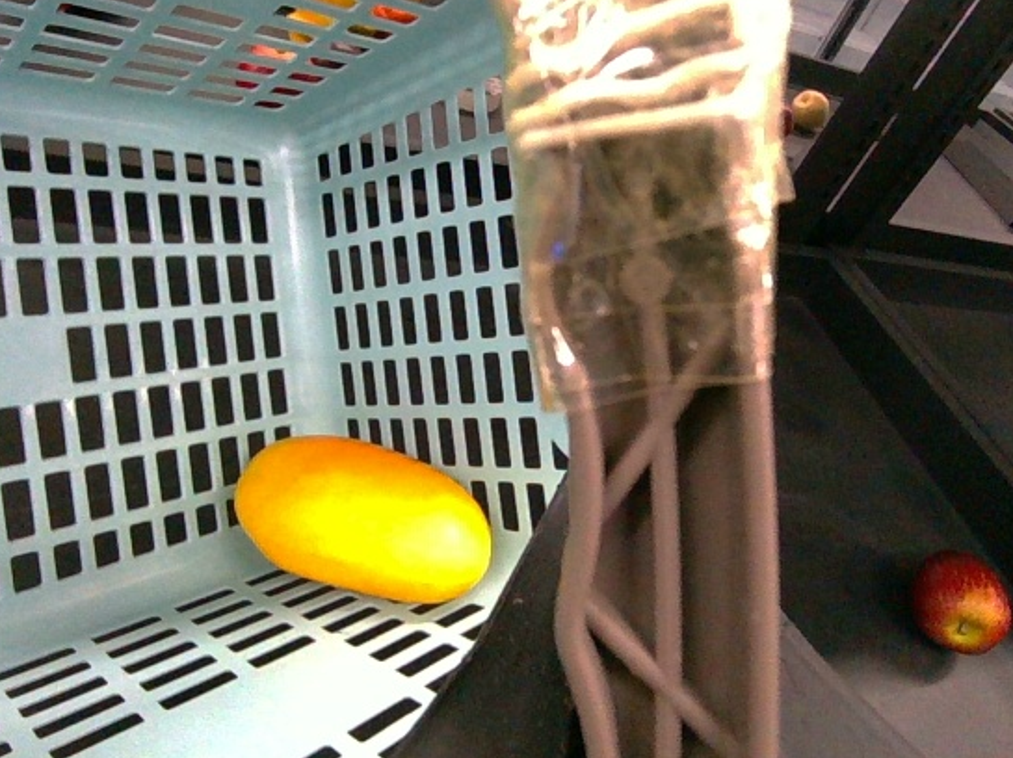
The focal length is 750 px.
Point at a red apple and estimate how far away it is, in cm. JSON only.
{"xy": [960, 595], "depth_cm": 65.1}
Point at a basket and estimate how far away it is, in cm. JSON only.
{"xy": [233, 236], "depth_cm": 34.1}
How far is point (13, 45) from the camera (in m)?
0.245
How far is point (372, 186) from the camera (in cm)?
36.5
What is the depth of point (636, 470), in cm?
6.7
